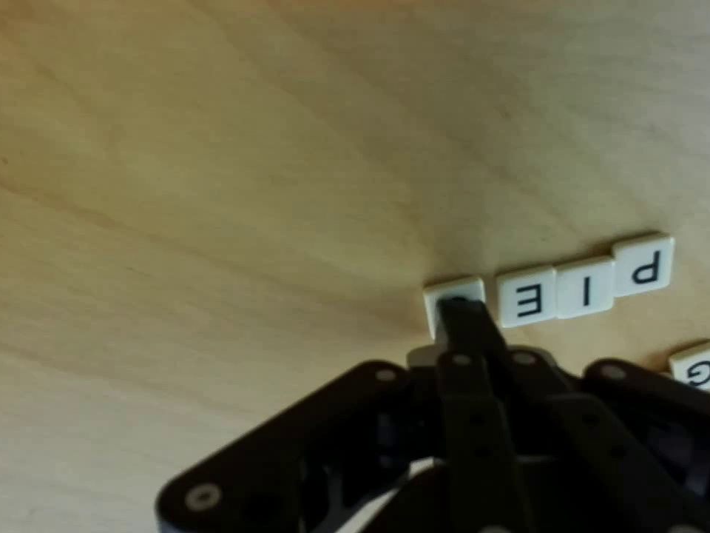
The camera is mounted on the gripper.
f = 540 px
The extra depth of pixel (71, 480) over pixel (188, 79) is 2.3 in.
The extra depth of pixel (514, 53) over pixel (626, 491) is 2.5 in.
The 3D distance between pixel (188, 79) and pixel (71, 480) comes to 5.8 in.
